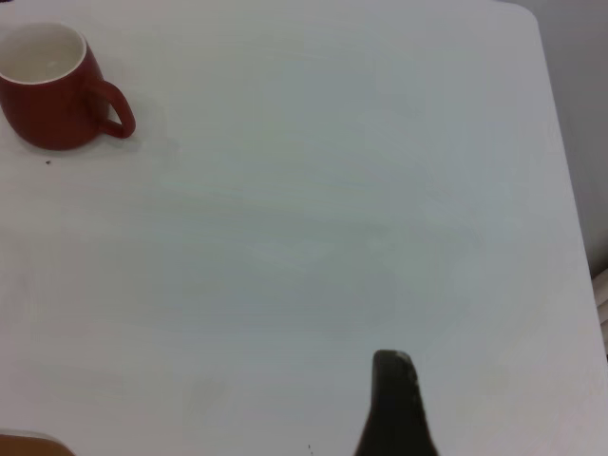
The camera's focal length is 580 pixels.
- distance from camera to the red cup at (x=58, y=89): 18.8 inches
- the point at (x=177, y=99)–the red cup at (x=58, y=89) distance: 5.2 inches
- depth order the point at (x=514, y=377) vs the point at (x=177, y=99) - farther: the point at (x=177, y=99)
- farther item, the point at (x=498, y=438) vs the point at (x=495, y=119): the point at (x=495, y=119)
- range delta the point at (x=129, y=73) minus the point at (x=348, y=418): 6.2 inches
